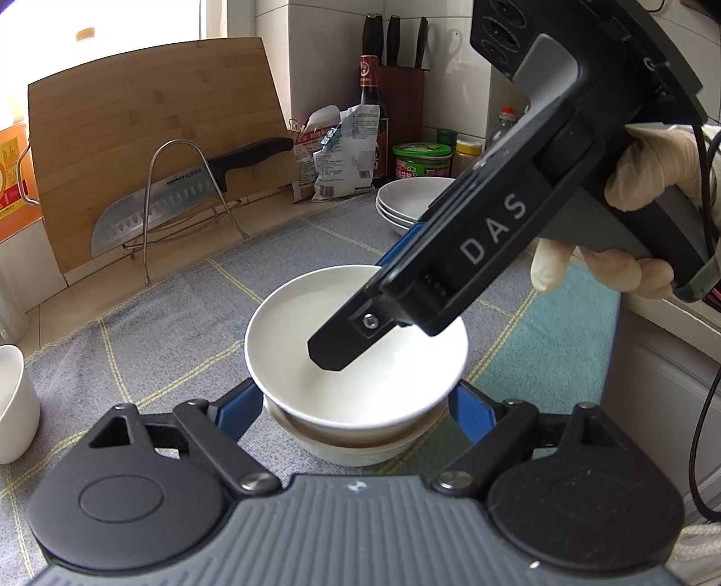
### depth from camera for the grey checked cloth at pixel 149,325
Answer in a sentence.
The estimated depth of the grey checked cloth at pixel 149,325 from the camera is 273 mm.

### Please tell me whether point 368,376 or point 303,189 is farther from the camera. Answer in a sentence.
In terms of distance to the camera, between point 368,376 and point 303,189 the larger belongs to point 303,189.

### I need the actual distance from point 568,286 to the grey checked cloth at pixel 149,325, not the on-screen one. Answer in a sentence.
The distance from point 568,286 to the grey checked cloth at pixel 149,325 is 442 mm.

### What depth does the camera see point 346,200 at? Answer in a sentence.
The camera's distance to point 346,200 comes out to 501 mm.

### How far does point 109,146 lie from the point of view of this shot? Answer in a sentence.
In camera coordinates, point 109,146 has a depth of 271 mm.

